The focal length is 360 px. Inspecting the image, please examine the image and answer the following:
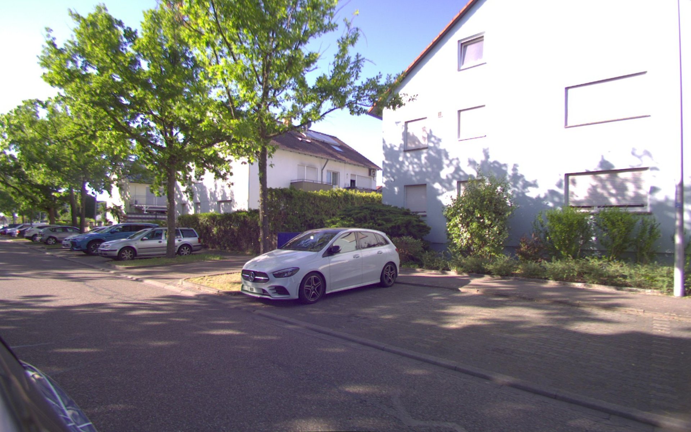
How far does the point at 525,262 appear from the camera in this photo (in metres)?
12.2

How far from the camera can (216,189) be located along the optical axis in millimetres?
26184

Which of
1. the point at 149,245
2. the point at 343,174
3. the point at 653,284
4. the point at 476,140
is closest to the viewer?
the point at 653,284

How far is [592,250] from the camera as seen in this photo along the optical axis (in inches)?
435

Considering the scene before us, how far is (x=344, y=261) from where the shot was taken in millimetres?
8011

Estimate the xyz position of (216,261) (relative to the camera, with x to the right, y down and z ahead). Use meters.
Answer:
(-5.31, 1.95, 15.40)

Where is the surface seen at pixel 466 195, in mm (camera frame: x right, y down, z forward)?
(4239, -640, 12050)

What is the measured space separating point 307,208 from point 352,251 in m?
10.8

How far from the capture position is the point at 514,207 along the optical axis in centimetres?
1197

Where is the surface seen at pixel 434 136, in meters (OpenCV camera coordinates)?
(3.85, -3.09, 14.69)

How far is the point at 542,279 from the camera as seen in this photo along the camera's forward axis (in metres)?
9.57

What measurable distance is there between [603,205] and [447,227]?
499 centimetres

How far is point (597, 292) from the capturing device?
8053 millimetres

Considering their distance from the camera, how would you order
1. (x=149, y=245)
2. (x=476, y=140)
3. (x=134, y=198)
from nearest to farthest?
(x=476, y=140), (x=149, y=245), (x=134, y=198)

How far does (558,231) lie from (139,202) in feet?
138

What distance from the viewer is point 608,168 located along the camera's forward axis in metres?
10.9

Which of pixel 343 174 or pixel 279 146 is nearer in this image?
pixel 279 146

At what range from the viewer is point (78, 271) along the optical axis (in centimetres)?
1310

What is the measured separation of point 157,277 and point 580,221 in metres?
12.9

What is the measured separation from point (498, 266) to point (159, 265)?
12.1 m

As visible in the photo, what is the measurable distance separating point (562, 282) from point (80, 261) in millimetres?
19632

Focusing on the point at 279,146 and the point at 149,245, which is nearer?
the point at 279,146

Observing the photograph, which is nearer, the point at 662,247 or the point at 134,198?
the point at 662,247
